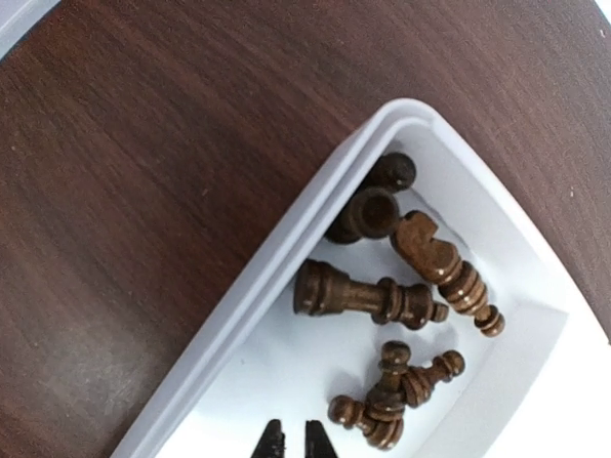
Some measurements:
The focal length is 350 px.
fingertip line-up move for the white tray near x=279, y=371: Left: 6 mm and up: 2 mm.
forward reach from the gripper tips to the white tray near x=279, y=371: 26 mm.
